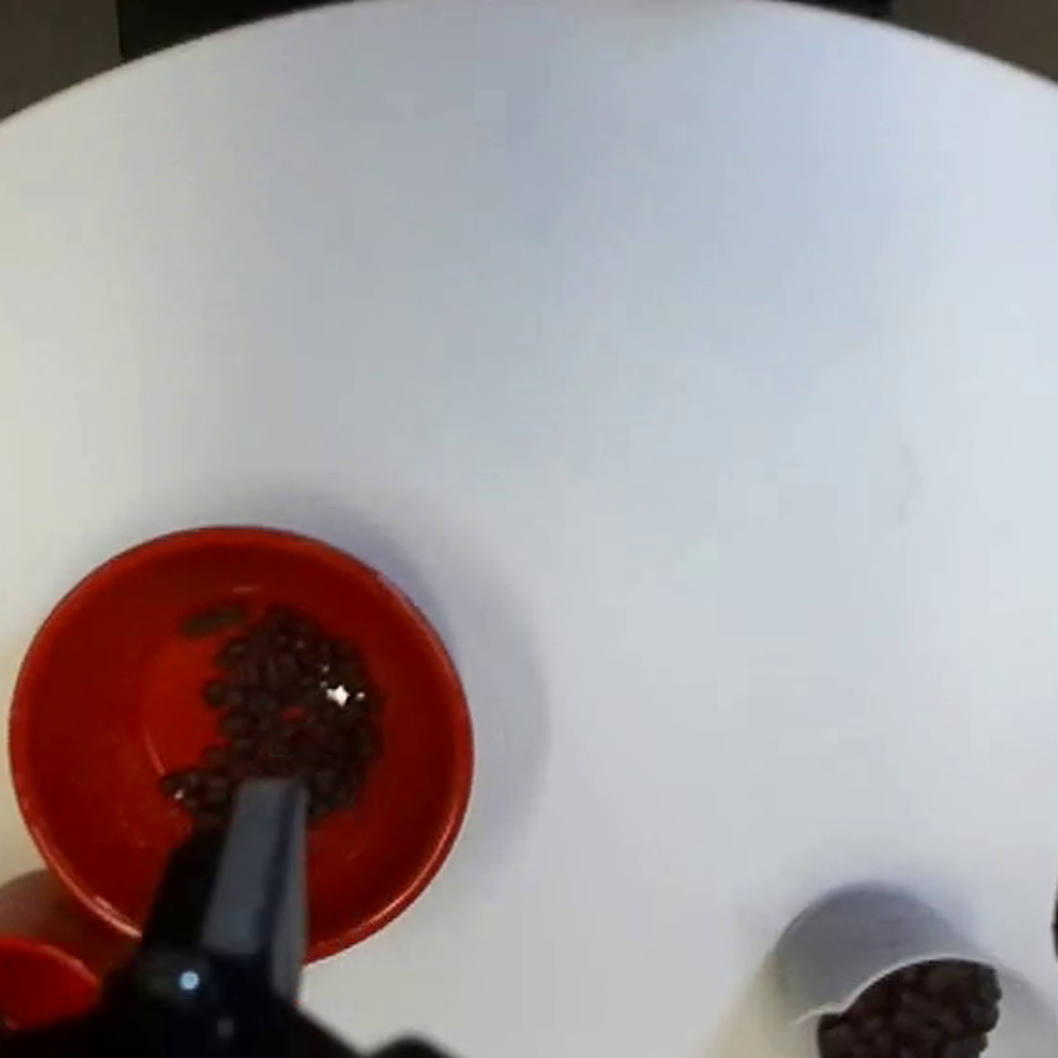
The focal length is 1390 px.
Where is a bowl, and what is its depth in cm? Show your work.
Position in the image: (65, 652)
Endpoints: (10, 714), (472, 763)
Size in the image = sqrt((472 - 10)^2 + (763 - 714)^2) = 465 px
Actual size ≈ 16.4 cm
Depth = focal length * actual size / size in the image = 1390 * 16.4 / 465 = 49.0 cm
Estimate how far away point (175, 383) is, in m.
0.523
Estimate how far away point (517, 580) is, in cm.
53.4
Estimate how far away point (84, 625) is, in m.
0.497
